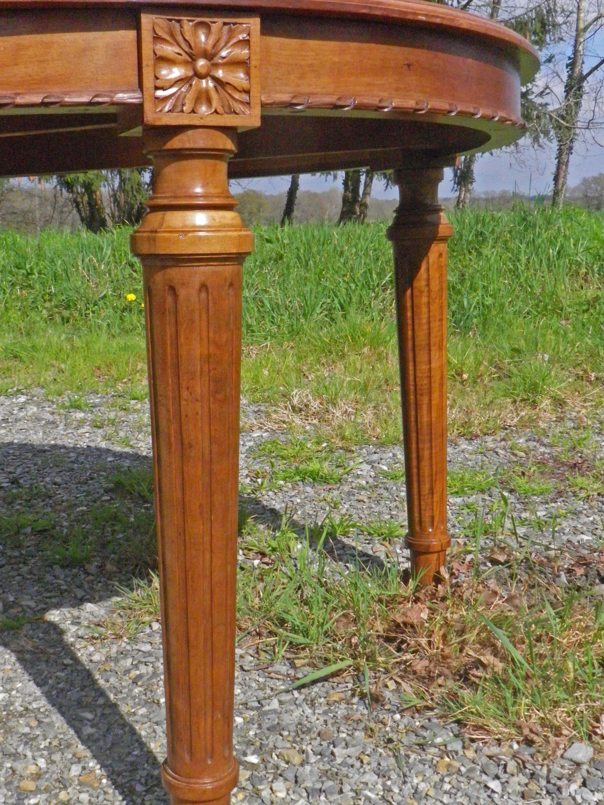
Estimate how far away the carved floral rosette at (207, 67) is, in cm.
71.2
